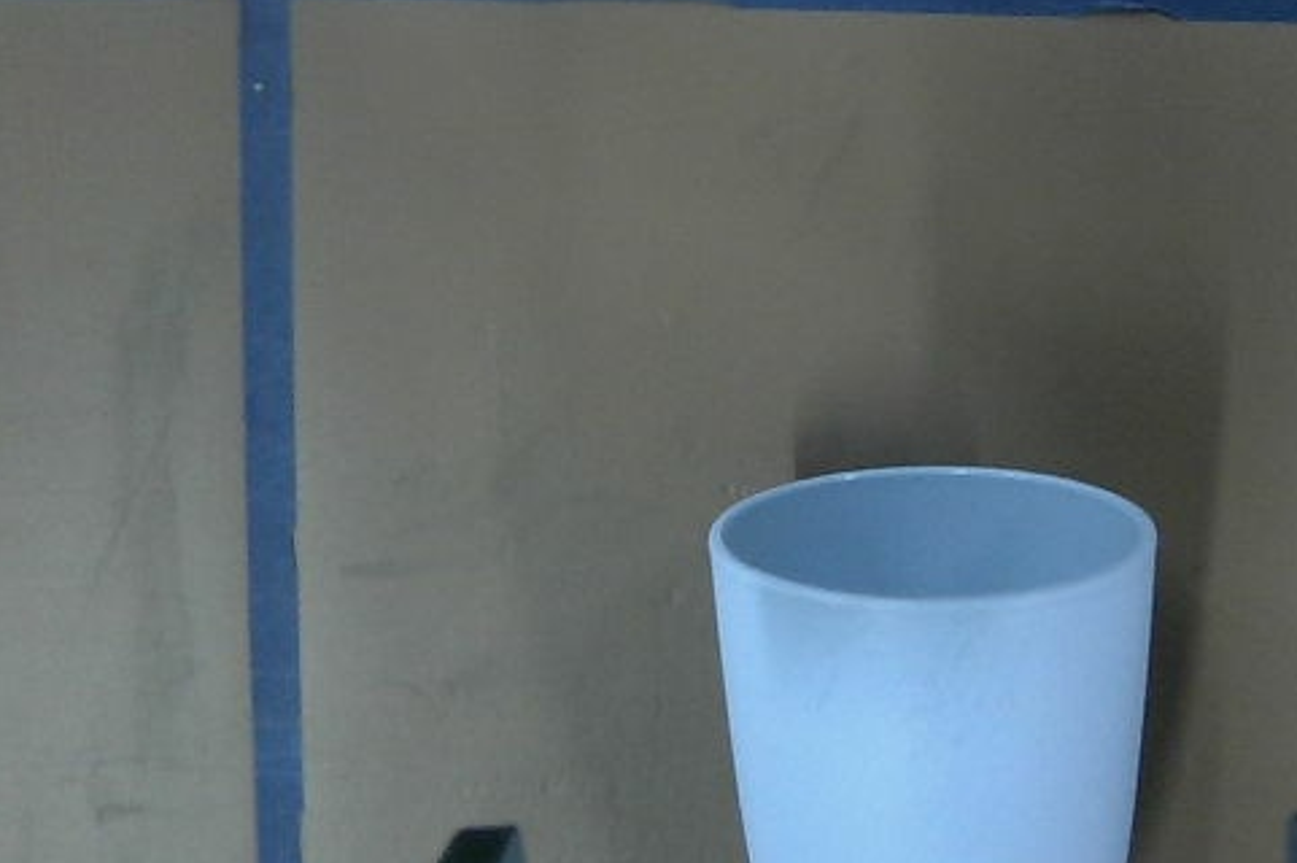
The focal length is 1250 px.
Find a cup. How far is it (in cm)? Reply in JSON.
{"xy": [939, 624], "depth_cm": 19.3}
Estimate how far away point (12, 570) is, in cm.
25.5
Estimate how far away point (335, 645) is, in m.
0.26
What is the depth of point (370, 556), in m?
0.26
